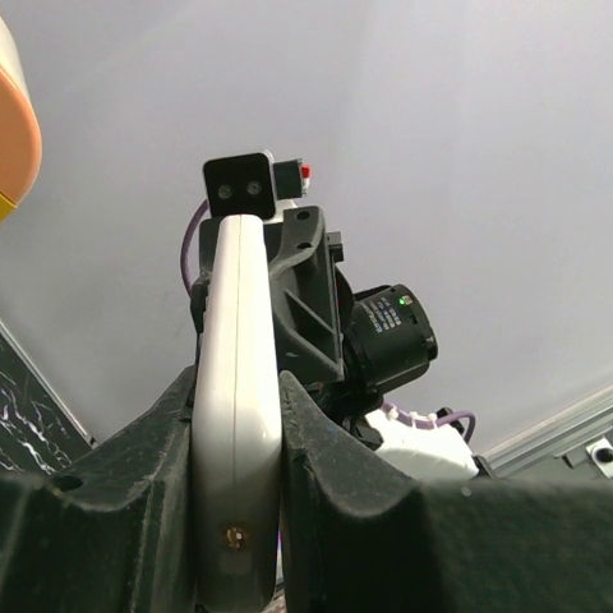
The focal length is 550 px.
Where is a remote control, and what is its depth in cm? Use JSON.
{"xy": [233, 281], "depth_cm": 14.6}
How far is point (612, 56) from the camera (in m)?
0.699
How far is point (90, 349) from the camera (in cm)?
82.0
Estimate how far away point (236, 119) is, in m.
0.724
